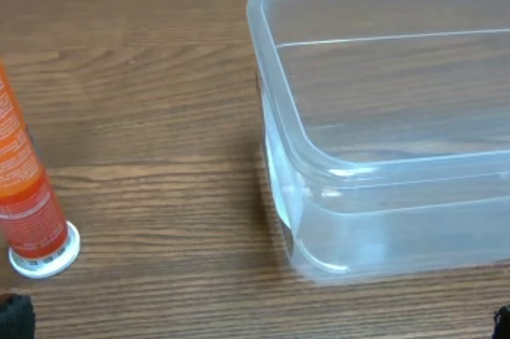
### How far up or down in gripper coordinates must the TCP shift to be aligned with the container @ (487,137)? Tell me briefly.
The gripper should go 6.1 cm down.

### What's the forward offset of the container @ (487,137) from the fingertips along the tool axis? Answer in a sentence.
To be level with the container @ (487,137), the gripper must still advance 22.5 cm.

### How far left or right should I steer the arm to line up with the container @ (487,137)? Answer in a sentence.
To be in line with the container @ (487,137), the fingertips should slide 15.3 cm right.

